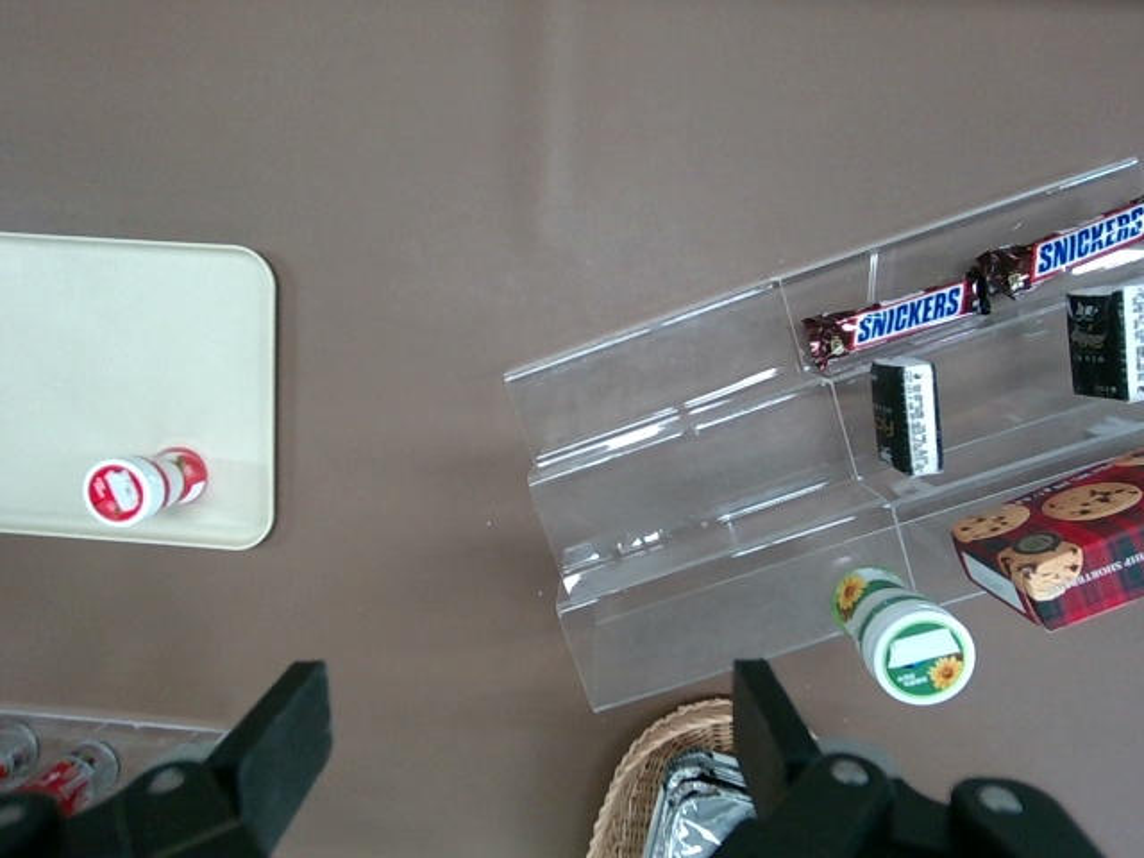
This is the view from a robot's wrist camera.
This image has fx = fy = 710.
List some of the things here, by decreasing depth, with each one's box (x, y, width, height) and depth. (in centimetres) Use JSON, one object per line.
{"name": "wicker basket", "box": [588, 699, 145, 159], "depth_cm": 60.3}
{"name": "clear plastic organizer", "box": [506, 159, 638, 551], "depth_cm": 58.4}
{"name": "silver foil packet", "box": [644, 751, 112, 107], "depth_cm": 55.4}
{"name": "white and red bottle", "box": [84, 447, 123, 80], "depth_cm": 52.2}
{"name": "chocolate candy bar", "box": [803, 281, 175, 87], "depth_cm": 50.5}
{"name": "small black box", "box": [871, 358, 73, 117], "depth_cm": 45.0}
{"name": "white bottle with sunflower", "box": [831, 568, 145, 138], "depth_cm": 34.5}

